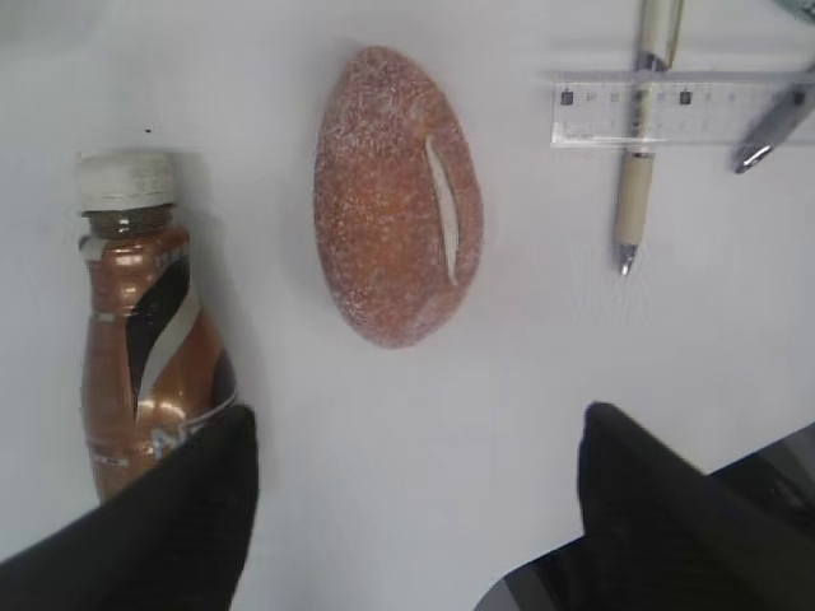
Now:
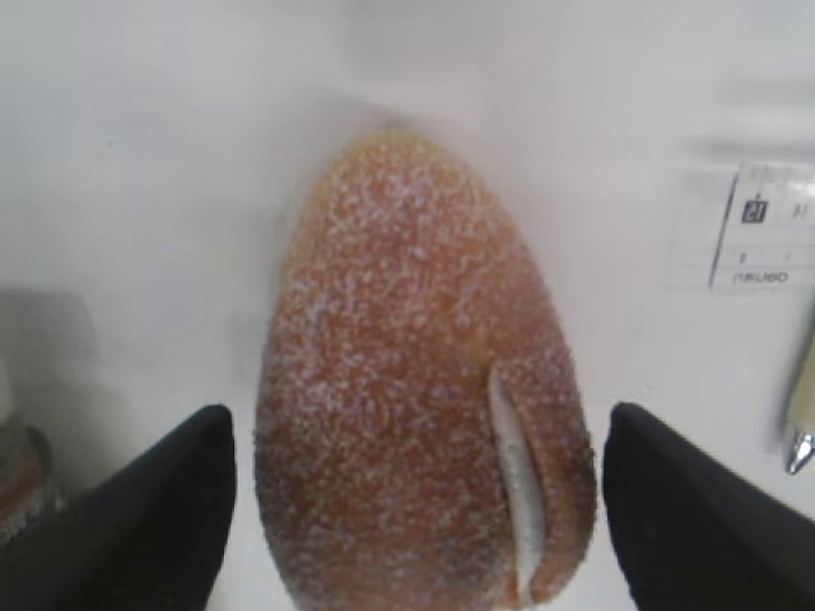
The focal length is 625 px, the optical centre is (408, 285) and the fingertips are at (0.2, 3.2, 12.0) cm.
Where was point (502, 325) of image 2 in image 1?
[431, 116]
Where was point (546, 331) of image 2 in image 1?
[452, 122]
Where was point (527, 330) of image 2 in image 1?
[442, 119]
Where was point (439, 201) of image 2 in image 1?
[400, 68]
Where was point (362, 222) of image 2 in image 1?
[365, 73]
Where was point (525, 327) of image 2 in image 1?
[441, 118]
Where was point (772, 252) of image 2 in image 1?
[582, 123]
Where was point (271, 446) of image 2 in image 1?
[324, 173]
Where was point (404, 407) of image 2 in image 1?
[386, 144]
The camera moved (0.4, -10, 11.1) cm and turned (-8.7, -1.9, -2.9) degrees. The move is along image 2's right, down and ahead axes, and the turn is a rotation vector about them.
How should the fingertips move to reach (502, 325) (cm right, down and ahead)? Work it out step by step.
In image 1: (431, 116)
Lens distortion: small
Without the rotation = (431, 116) rotated by (8.7, 1.9, 2.9) degrees = (465, 11)
Shift in y = 11 - 325 = -314 px
Pixels from centre = 11 - 285 = -274 px
Depth = (focal length * move down - pixels from centre * move ahead) / shift = (625 * (-10) - (-274) * 11.1) / (-314) = (-6250 - (-3041.4)) / (-314) = -3208.6 / (-314) = 10.2 cm
Right of the camera = (x - centre x) * depth / focal length = (502 - 408) * 10.2 / 625 = 1.5 cm
Down from the camera = (y - centre y) * depth / focal length = (325 - 285) * 10.2 / 625 = 0.7 cm
Offset = (right, down, depth) - fingertips = (1.5, 0.7, 10.2) - (0.2, 3.2, 12.0) = (1.3, -2.5, -1.8) cm
Would the fingertips close on that exact spot? no
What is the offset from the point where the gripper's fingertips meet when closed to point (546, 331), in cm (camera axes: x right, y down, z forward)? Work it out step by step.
In image 1: (452, 122)
Lens distortion: small
Without the rotation = (452, 122) rotated by (8.7, 1.9, 2.9) degrees = (487, 18)
Shift in y = 18 - 331 = -313 px
Pixels from centre = 18 - 285 = -267 px
Depth = (focal length * move down - pixels from centre * move ahead) / shift = (625 * (-10) - (-267) * 11.1) / (-313) = (-6250 - (-2963.7)) / (-313) = -3286.3 / (-313) = 10.5 cm
Right of the camera = (x - centre x) * depth / focal length = (546 - 408) * 10.5 / 625 = 2.3 cm
Down from the camera = (y - centre y) * depth / focal length = (331 - 285) * 10.5 / 625 = 0.8 cm
Offset = (right, down, depth) - fingertips = (2.3, 0.8, 10.5) - (0.2, 3.2, 12.0) = (2.1, -2.4, -1.5) cm
Would the fingertips close on that exact spot? no
